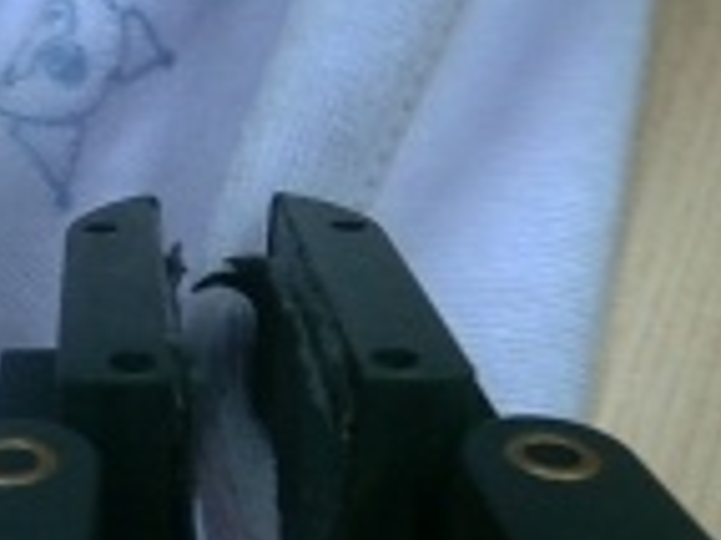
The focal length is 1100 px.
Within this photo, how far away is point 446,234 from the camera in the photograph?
0.130 meters

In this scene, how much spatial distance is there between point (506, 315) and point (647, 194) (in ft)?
0.162

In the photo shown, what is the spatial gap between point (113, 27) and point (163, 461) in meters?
0.074

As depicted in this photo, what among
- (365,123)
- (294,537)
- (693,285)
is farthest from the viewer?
(693,285)

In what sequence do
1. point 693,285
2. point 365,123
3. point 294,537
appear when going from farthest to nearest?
point 693,285, point 365,123, point 294,537

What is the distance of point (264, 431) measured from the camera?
0.344 ft

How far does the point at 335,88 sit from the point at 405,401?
0.162 feet

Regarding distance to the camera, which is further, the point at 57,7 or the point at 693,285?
the point at 693,285

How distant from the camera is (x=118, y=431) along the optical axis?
0.262 feet

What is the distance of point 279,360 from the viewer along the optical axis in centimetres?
10.0

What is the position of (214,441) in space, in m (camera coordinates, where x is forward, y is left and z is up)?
(0.108, 0.015, -0.017)

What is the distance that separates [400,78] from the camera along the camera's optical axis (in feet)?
0.415

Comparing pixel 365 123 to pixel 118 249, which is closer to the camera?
pixel 118 249

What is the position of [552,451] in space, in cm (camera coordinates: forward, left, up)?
(8.1, -1.3, -1.3)

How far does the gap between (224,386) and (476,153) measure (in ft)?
0.147

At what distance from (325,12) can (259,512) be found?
5.5cm

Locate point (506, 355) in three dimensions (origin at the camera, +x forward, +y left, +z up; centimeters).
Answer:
(12.4, -1.5, -0.9)

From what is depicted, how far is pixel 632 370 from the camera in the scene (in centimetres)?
15.5

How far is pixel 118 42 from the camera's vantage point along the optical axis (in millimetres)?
137

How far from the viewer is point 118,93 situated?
0.137 meters

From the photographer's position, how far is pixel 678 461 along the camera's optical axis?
15.1 centimetres
